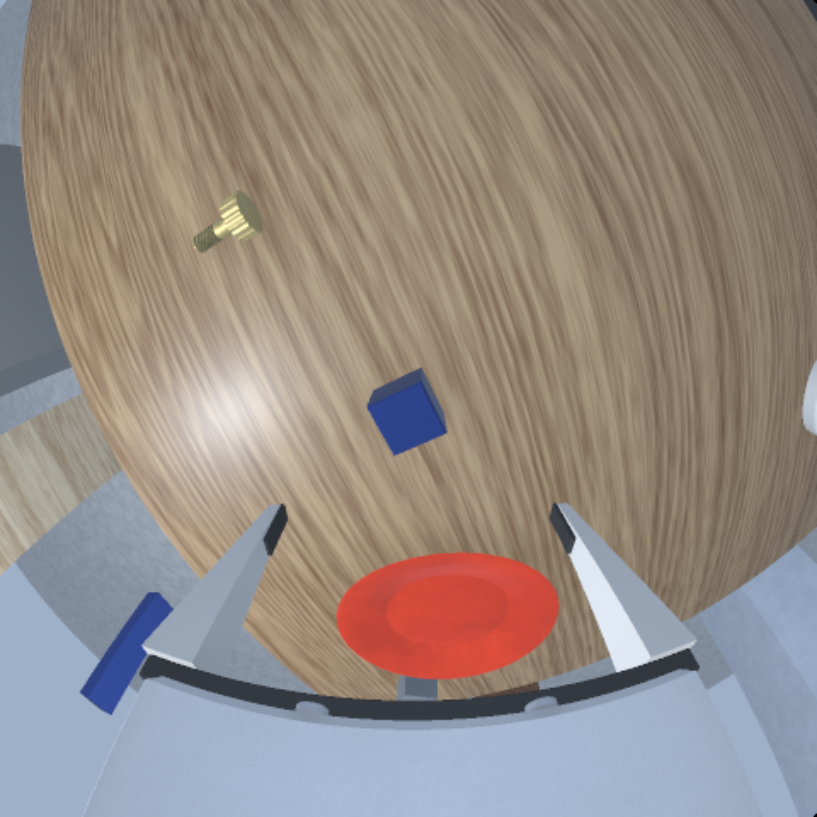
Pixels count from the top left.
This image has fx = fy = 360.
Question: to point at the plate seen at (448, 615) how must the gripper move in left right and up down
Answer: right by 33 mm, down by 200 mm

Question: Determine if the end effector, advanced 40 mm along its pointing direction, would still be short of the cube seen at (407, 412). (yes/no)
Answer: yes

Question: The bolt: lateral and vertical shift needed to align the TCP?
Answer: left by 94 mm, up by 103 mm

